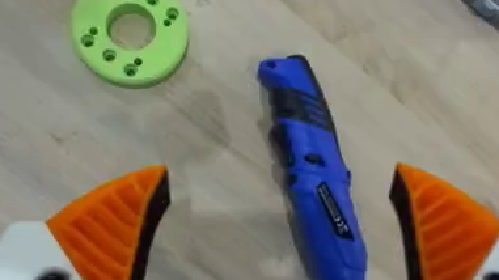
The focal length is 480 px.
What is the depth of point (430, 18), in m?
0.473
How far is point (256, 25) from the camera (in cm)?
42.5
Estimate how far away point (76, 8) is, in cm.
36.9
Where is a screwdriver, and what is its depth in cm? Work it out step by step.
Position in the image: (303, 134)
Opposite edges: (291, 198), (350, 180)
Size in the image = √((350 - 291)² + (198 - 180)²) = 62 px
Real size ≈ 4.8 cm
Distance = focal length · real size / size in the image = 480 · 4.8 / 62 = 37.2 cm
